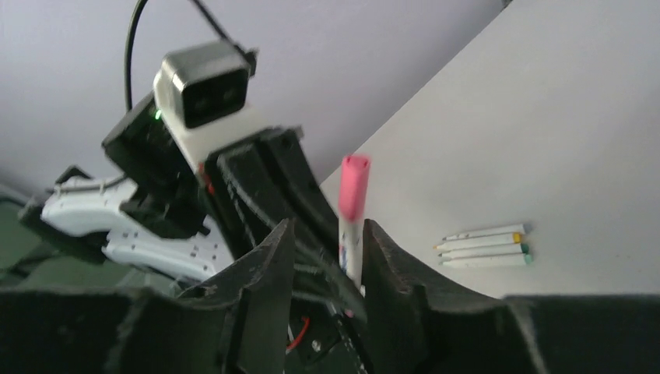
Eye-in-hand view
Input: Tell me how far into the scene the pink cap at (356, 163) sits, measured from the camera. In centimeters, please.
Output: about 14.0 cm
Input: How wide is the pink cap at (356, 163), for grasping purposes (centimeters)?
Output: about 1.2 cm
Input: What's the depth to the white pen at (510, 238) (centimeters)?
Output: about 40.8 cm
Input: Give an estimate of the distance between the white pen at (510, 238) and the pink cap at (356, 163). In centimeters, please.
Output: about 34.6 cm
